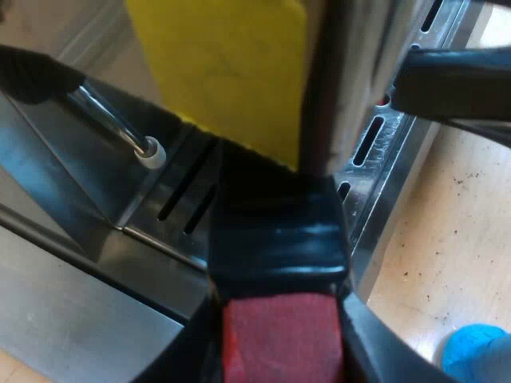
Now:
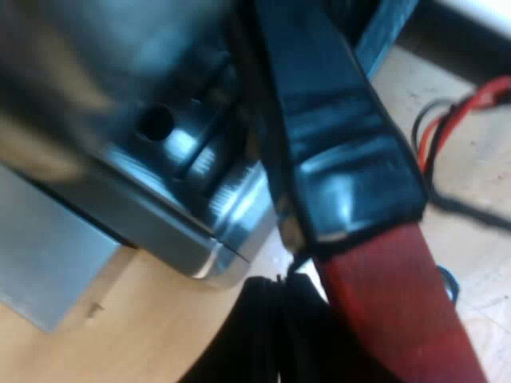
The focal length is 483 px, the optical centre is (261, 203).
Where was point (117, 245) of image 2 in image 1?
hidden
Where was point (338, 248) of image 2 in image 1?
moved
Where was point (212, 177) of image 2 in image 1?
hidden
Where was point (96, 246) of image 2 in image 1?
hidden
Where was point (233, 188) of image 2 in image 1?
hidden
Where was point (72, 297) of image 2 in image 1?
out of view
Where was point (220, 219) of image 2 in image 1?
hidden
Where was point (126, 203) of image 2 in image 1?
hidden
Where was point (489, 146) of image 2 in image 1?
out of view
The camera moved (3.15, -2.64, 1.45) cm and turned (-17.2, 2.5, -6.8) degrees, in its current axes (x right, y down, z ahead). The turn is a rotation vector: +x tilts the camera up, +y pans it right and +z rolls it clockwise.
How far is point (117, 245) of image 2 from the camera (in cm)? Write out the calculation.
Same point in image 1: hidden, so can't triangulate
Depth by eye ≈ 23.4 cm
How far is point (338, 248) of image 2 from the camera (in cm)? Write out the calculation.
Same point in image 1: it moved, so can't triangulate
Depth by eye ≈ 8.8 cm
